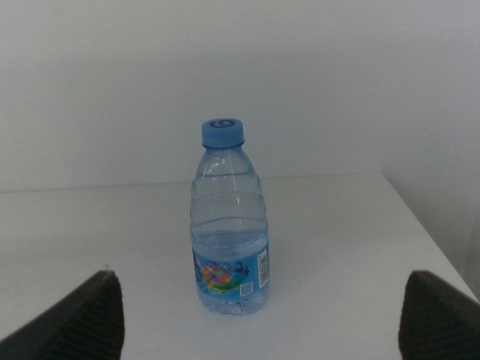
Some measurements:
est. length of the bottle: 16.5 centimetres.
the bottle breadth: 6.2 centimetres.
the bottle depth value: 35.8 centimetres.
